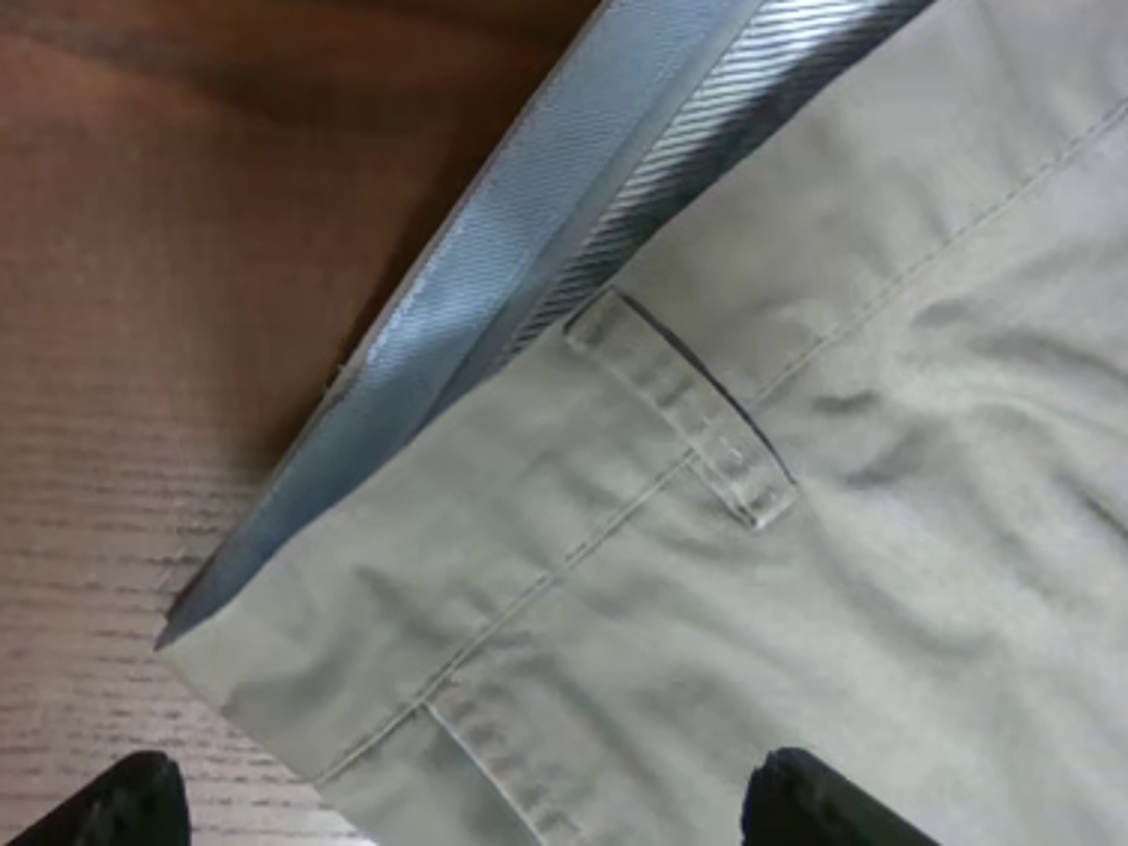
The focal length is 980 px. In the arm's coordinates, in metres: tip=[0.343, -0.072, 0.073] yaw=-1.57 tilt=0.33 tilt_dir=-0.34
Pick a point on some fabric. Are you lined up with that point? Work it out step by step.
Fabric: pixel (1033, 294)
Where the gripper would land: (417, 584)
Error right in the image ≈ 0.112 m
Error up in the image ≈ 0.053 m
Image right, in the arm's axes = (cos(yaw), sin(yaw)) = (cos(-1.57), sin(-1.57)) = (0.001, -1.000)
Image up, in the arm's axes = (-sin(yaw), cos(yaw)) = (1.000, 0.001)
Move = error right × image right + error up × image up = 0.112 × (0.001, -1.000) + 0.053 × (1.000, 0.001) = (0.053, -0.112) m
Target = tip + move = (0.343, -0.072) + (0.053, -0.112) = (0.396, -0.184) m
Distance to move = √(0.053² + (-0.112)²) = 0.124 m
Lined up (within 0.02 m)? 0.124 ≥ 0.02, so no
